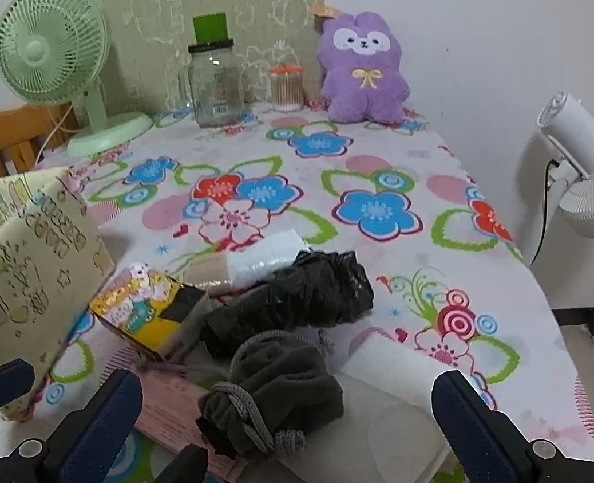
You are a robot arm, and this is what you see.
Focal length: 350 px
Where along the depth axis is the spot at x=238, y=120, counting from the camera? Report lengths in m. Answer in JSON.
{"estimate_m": 0.555}

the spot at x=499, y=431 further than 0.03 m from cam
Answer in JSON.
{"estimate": true}

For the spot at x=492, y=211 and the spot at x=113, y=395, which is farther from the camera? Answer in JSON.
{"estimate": "spot at x=492, y=211"}

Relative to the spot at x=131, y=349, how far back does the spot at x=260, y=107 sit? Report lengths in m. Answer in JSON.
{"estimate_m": 0.416}

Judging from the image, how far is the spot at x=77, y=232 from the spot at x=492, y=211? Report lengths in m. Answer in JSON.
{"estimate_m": 0.371}

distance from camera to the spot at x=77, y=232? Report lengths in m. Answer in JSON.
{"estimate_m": 0.221}

